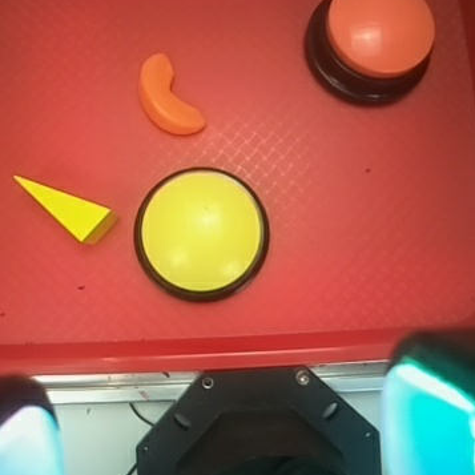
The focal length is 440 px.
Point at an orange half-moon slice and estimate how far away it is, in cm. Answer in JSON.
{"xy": [168, 96], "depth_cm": 28.4}
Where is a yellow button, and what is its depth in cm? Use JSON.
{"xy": [202, 234], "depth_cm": 25.9}
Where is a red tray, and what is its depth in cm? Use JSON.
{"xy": [377, 266], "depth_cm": 29.3}
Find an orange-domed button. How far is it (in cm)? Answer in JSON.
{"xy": [374, 35], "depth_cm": 26.6}
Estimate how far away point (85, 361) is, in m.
0.276
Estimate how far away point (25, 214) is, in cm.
29.3
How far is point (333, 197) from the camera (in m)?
0.296
